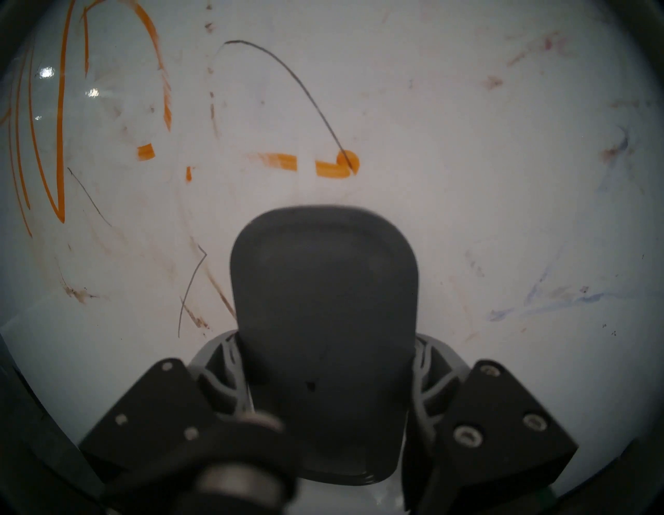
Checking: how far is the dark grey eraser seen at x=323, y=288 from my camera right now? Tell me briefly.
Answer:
Along the camera's viewing axis, the dark grey eraser seen at x=323, y=288 is 3.1 in out.
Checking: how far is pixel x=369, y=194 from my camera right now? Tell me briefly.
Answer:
Along the camera's viewing axis, pixel x=369, y=194 is 3.4 in out.
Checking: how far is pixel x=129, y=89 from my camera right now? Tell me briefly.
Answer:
Along the camera's viewing axis, pixel x=129, y=89 is 3.1 in out.
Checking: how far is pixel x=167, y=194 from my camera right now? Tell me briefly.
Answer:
Along the camera's viewing axis, pixel x=167, y=194 is 3.7 in out.
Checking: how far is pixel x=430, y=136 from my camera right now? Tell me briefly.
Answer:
Along the camera's viewing axis, pixel x=430, y=136 is 3.0 in out.
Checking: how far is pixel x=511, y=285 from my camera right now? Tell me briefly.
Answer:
Along the camera's viewing axis, pixel x=511, y=285 is 3.6 in out.
